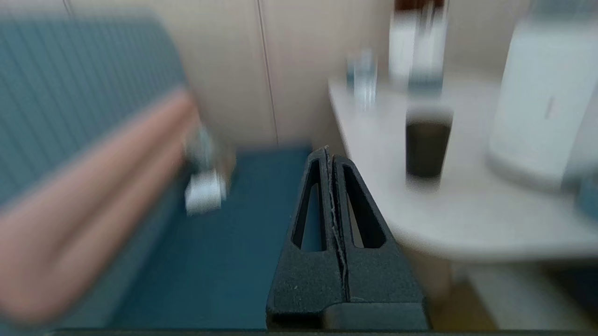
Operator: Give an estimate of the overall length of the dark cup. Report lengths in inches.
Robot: about 4.2 inches
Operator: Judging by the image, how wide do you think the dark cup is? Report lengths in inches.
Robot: about 2.6 inches
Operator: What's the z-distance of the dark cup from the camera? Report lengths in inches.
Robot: about 20.4 inches
